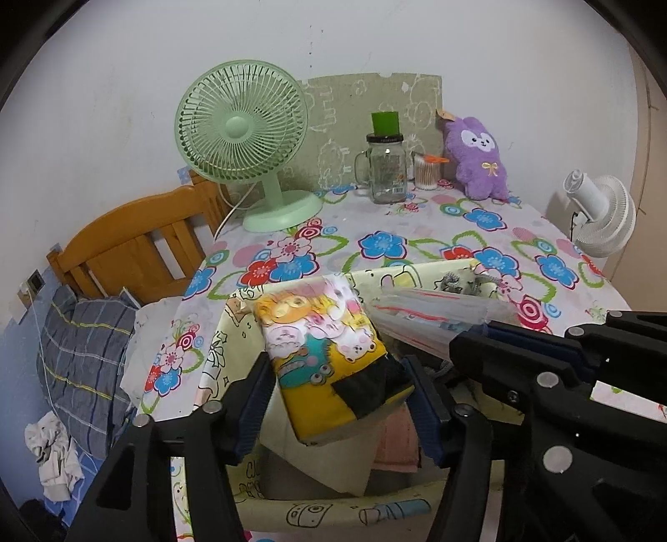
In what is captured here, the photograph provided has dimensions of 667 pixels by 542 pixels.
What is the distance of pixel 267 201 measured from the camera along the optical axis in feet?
1.632

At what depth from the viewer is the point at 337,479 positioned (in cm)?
11.8

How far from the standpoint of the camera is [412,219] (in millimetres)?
437

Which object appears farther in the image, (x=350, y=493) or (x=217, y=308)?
(x=217, y=308)

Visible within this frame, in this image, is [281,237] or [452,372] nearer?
[452,372]

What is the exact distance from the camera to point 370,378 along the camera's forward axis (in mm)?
97

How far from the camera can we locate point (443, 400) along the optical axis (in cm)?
7.9

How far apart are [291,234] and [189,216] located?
35.1cm

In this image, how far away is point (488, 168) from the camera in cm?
44.0

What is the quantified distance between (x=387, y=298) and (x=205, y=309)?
274mm

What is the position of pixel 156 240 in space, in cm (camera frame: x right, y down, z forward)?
(-54.8, -15.4, 63.5)

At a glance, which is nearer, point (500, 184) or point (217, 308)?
point (217, 308)

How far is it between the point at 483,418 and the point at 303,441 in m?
0.064

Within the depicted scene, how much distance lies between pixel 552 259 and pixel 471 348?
14.91 inches

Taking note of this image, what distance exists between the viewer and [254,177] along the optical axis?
38.6 centimetres

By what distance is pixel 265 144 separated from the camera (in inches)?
13.22

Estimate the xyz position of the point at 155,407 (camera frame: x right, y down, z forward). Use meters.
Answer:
(-0.205, 0.132, 0.215)
